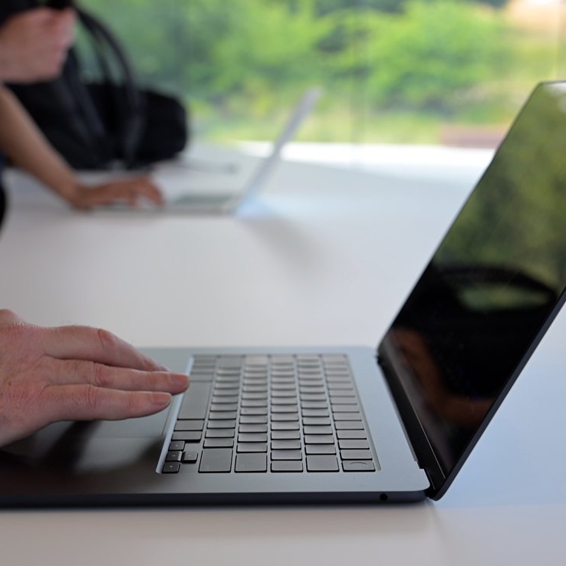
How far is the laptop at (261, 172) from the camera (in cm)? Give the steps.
Endpoints: (164, 212), (321, 88)
True size ~ 41.8 cm
Size in pixels = sqrt((321 - 164)**2 + (212 - 88)**2) = 200 px
Focal length ~ 850 px
Depth = focal length * true size / size in pixels = 850 * 41.8 / 200 = 177.7 cm
